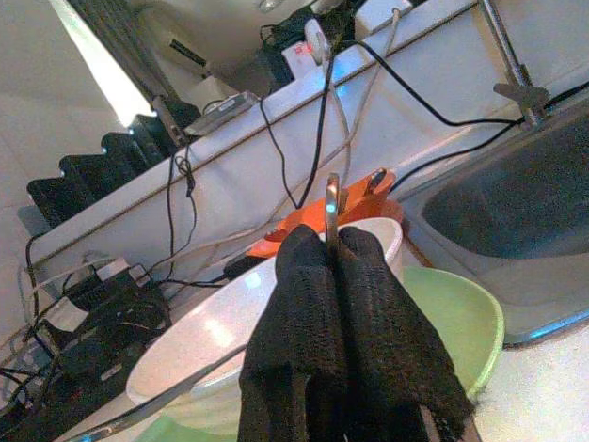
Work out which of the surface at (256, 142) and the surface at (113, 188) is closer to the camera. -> Of the surface at (113, 188) and the surface at (256, 142), the one nearer the lens is the surface at (256, 142).
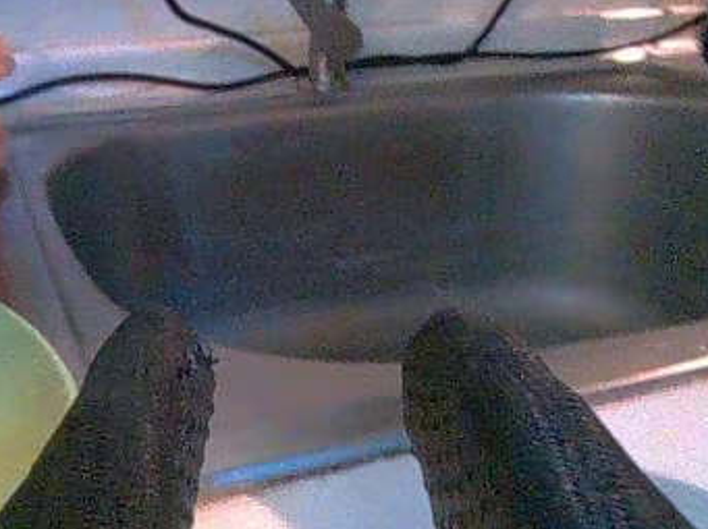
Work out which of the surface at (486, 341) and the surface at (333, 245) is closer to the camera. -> Of the surface at (333, 245) and the surface at (486, 341), the one nearer the lens is the surface at (486, 341).
